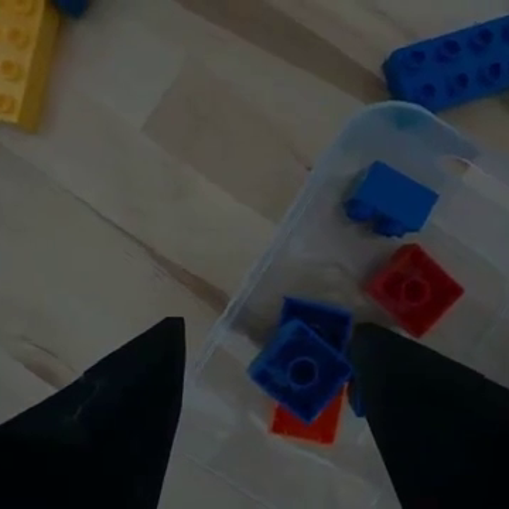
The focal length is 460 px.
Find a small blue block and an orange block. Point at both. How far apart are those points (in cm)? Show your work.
Small blue block: pixel (389, 200), depth ≈ 20.2 cm
Orange block: pixel (327, 424), depth ≈ 21.9 cm
Gap across the image ≈ 10.8 cm
Depth gap = 21.9 - 20.2 = 1.7 cm
Total distance = √(gap across the image² + depth gap²) = √(10.8² + 1.7²) = 10.9 cm
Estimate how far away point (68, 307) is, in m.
0.24
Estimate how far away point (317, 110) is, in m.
0.24
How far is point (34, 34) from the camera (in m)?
0.22
